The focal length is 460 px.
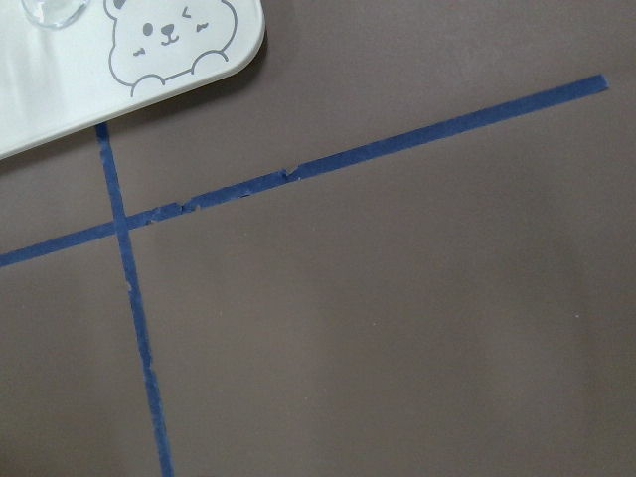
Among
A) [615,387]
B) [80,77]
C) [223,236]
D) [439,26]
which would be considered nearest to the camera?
[615,387]

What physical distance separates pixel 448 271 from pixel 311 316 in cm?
9.1

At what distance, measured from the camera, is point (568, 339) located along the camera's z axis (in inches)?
10.26

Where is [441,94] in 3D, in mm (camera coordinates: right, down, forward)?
(75, -87, 281)

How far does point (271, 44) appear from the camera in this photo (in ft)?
1.02

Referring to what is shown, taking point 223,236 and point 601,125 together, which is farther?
point 223,236

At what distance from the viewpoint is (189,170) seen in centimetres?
32.2

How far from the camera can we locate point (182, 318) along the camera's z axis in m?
0.32

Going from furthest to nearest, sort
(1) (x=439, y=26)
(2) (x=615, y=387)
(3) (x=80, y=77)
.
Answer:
1. (3) (x=80, y=77)
2. (1) (x=439, y=26)
3. (2) (x=615, y=387)

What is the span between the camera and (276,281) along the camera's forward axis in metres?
0.30

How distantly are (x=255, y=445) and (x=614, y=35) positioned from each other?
331 millimetres

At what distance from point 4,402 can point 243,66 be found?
0.32 meters

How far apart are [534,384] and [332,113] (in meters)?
0.20

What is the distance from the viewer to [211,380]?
0.31 metres

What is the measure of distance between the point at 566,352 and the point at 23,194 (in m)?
0.40

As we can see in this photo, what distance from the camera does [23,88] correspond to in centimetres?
35.7

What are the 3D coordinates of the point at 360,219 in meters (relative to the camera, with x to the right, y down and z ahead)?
(0.026, -0.011, 0.292)

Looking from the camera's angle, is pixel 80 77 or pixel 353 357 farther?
pixel 80 77

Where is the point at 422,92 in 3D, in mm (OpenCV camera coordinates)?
(64, -89, 284)

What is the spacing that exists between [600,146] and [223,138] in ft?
0.77

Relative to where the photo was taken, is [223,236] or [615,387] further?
[223,236]

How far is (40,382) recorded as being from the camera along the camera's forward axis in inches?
13.70

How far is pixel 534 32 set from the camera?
26.9 centimetres
